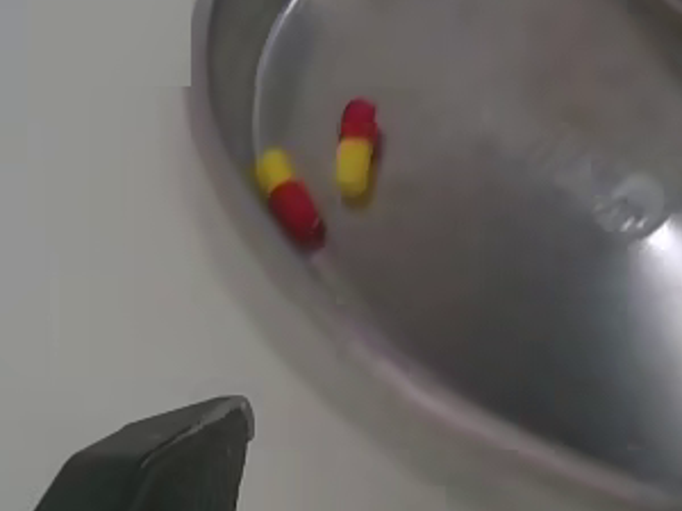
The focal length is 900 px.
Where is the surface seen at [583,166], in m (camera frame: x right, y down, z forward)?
(0.053, -0.019, 0.191)

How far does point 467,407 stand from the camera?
159mm

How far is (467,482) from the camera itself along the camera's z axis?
0.536 ft

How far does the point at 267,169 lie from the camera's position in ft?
0.649

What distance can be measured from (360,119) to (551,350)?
0.221 feet

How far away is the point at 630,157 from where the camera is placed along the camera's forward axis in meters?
0.188

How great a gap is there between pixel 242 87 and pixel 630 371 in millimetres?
110

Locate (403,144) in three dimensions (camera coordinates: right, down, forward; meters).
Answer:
(0.015, -0.025, 0.205)

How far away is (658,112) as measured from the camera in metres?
0.191

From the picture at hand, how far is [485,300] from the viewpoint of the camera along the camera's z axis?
18.0 centimetres

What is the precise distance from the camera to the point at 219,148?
194 millimetres

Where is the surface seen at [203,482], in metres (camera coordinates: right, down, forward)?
(-0.013, 0.022, 0.087)

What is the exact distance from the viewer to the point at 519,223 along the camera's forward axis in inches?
7.44

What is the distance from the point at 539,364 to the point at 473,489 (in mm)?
28

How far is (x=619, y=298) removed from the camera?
17.5 centimetres

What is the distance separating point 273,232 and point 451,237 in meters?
0.037

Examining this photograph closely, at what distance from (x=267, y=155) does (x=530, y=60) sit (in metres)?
0.063
